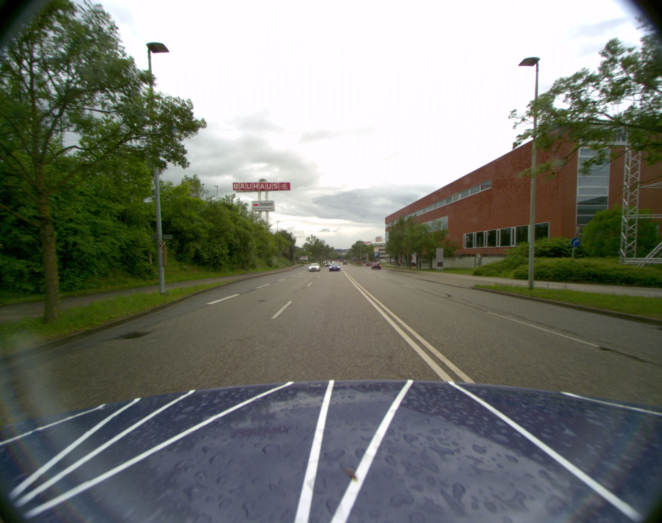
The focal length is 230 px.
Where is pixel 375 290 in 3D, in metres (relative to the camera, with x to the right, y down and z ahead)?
(2.43, 1.51, 13.12)

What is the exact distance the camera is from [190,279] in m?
18.7

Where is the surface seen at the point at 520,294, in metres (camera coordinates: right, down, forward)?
(8.63, 1.37, 10.66)

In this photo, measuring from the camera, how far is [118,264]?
13.7 metres

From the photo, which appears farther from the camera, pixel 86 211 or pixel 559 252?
pixel 559 252

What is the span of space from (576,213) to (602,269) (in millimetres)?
17254

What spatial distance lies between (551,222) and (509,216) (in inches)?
231

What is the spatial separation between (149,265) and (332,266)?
26246 mm

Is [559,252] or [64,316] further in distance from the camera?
[559,252]

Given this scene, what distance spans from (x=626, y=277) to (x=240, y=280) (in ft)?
80.8

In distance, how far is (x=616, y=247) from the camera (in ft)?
54.5

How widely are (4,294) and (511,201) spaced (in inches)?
1719

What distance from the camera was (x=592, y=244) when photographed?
60.0 feet

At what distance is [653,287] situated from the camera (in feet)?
36.9

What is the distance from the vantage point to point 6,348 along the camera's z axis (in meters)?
4.35

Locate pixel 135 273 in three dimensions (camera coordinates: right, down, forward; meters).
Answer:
(-13.24, 0.61, 15.66)

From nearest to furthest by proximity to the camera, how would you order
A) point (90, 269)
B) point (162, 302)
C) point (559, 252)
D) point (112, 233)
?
point (162, 302), point (90, 269), point (112, 233), point (559, 252)

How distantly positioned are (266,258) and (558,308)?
4313 cm

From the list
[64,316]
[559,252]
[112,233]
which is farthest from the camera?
[559,252]

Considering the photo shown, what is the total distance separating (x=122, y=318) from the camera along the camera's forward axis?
6.74 m

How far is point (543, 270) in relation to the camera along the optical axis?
15338 millimetres

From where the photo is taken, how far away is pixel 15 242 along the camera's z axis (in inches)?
374

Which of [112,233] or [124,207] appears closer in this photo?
[112,233]
